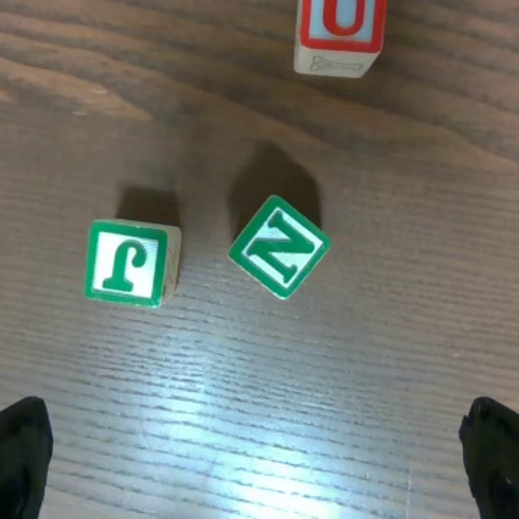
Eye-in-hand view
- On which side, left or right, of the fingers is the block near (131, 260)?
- The answer is left.
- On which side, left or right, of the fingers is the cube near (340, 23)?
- The answer is right.
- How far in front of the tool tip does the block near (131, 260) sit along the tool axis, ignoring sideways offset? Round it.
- Roughly 0.09 m ahead of the tips.
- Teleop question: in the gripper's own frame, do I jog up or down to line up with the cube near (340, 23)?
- Go up.
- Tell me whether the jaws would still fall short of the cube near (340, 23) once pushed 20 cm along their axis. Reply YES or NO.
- NO
